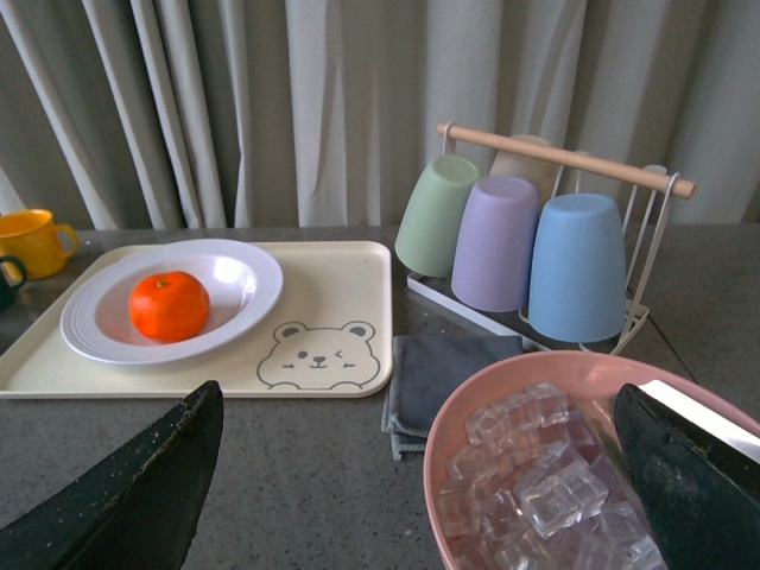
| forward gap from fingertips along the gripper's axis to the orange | 30cm. |
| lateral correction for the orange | Left. |
